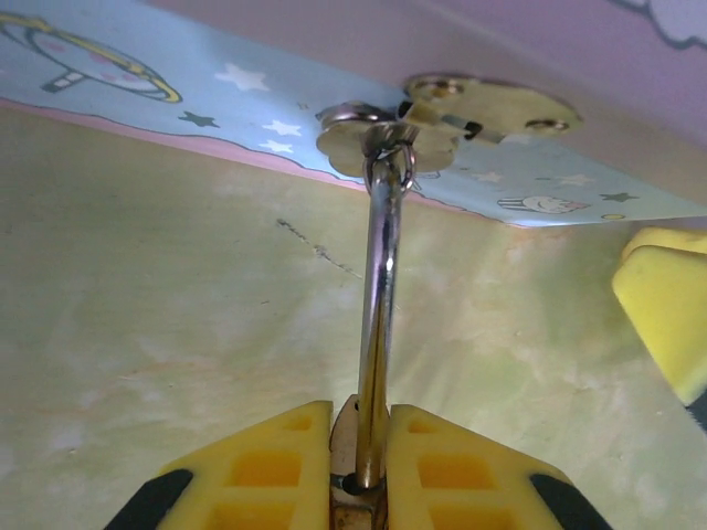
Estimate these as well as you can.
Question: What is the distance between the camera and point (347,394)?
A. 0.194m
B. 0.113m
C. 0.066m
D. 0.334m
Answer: B

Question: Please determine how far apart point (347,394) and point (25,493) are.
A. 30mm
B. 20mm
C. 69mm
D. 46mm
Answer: C

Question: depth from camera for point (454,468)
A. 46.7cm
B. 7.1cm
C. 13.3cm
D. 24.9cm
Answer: B

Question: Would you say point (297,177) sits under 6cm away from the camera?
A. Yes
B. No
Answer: B

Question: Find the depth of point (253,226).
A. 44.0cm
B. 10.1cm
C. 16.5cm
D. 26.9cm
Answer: B

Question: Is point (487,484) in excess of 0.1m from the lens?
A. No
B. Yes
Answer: A

